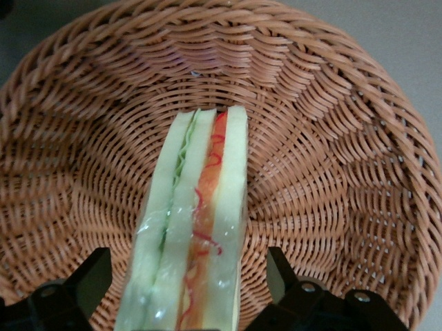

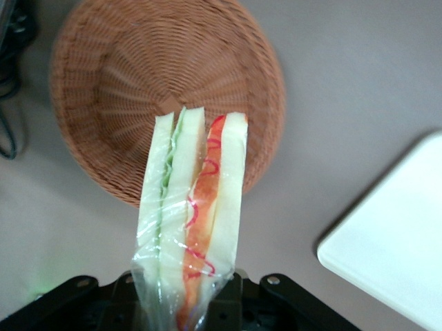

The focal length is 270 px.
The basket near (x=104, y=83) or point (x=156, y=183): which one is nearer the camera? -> Point (x=156, y=183)
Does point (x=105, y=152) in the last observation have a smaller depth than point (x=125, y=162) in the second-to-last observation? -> Nope
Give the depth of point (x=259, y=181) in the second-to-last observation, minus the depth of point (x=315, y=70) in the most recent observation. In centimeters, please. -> -15.2 cm
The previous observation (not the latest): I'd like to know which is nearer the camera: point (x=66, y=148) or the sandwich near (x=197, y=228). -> The sandwich near (x=197, y=228)
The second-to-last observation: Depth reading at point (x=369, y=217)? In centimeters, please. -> Roughly 18.1 cm
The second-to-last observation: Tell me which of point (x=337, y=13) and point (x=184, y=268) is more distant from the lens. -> Point (x=337, y=13)
